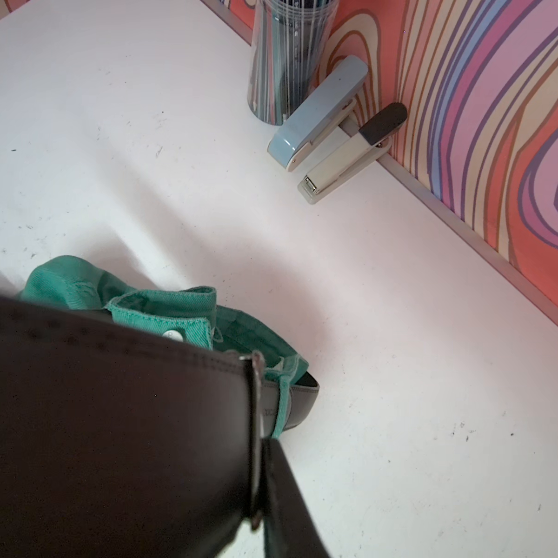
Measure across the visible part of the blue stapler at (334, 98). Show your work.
Real size ≈ 15.8 cm
Endpoints: (277, 160), (366, 65)
Size in pixels = sqrt((366 - 277)^2 + (160 - 65)^2) = 130 px
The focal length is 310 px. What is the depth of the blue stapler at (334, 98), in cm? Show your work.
Distance from the camera = focal length * real size / size in pixels = 310 * 15.8 / 130 = 37.7 cm
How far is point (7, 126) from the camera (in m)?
0.42
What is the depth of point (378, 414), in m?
0.36
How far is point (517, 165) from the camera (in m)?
0.36
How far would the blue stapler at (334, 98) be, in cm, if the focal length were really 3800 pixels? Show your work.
Distance from the camera = focal length * real size / size in pixels = 3800 * 15.8 / 130 = 461.8 cm
